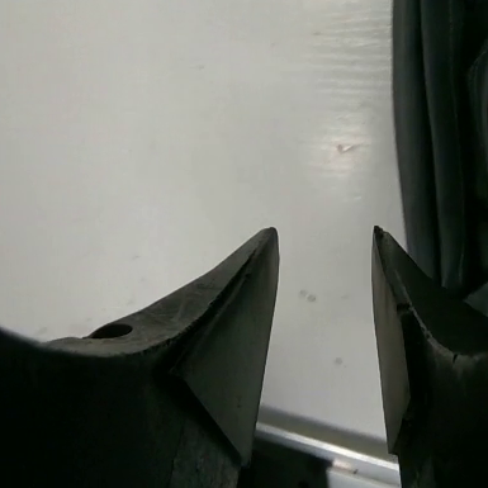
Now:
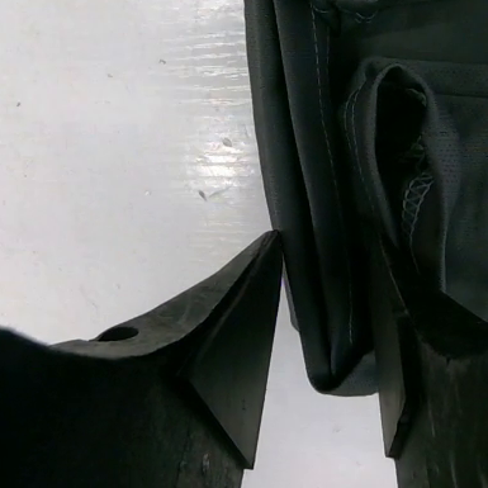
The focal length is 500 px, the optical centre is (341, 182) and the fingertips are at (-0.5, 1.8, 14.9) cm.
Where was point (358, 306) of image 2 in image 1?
[468, 244]
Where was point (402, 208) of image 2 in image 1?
out of view
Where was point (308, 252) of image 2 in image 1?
[430, 196]
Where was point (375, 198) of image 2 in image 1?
[483, 148]
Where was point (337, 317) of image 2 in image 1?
[450, 254]
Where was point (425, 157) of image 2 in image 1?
out of view
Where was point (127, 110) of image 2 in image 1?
[285, 74]
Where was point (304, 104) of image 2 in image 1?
[437, 68]
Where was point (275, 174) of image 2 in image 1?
[407, 127]
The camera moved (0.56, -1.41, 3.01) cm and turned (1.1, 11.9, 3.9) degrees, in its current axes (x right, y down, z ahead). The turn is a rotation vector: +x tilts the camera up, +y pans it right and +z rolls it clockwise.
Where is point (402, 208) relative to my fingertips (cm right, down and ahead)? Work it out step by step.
Same point in image 1: out of view, so can't triangulate
Depth: about 15.8 cm
Right of the camera = (x - centre x) * depth / focal length = (402 - 341) * 15.8 / 500 = 1.9 cm
Down from the camera = (y - centre y) * depth / focal length = (208 - 182) * 15.8 / 500 = 0.8 cm
From the fingertips = (right, down, depth) - fingertips = (1.9, 0.8, 15.8) - (-0.5, 1.8, 14.9) = (2.4, -1.0, 0.9) cm
Would the fingertips close on that exact spot? maybe
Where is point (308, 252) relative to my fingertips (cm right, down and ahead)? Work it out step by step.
Same point in image 1: (430, 196)
Lens distortion: small
With the camera's turn undone = (430, 196) rotated by (-1.1, -11.9, -3.9) degrees = (326, 203)
Disparity in y = 203 - 252 = -49 px
Pixels from centre = 203 - 182 = 21 px
Depth = (focal length * move down - pixels from centre * move ahead) / disparity = (500 * (-1.41) - 21 * 3.01) / (-49) = (-705 - 63.21) / (-49) = -768.21 / (-49) = 15.7 cm
Right of the camera = (x - centre x) * depth / focal length = (308 - 341) * 15.7 / 500 = -1.0 cm
Down from the camera = (y - centre y) * depth / focal length = (252 - 182) * 15.7 / 500 = 2.2 cm
From the fingertips = (right, down, depth) - fingertips = (-1.0, 2.2, 15.7) - (-0.5, 1.8, 14.9) = (-0.5, 0.4, 0.8) cm
Would the fingertips close on that exact spot? yes
